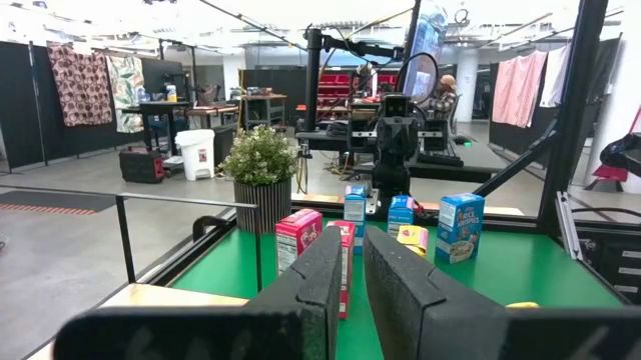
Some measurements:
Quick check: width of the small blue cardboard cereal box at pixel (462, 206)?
8.4 centimeters
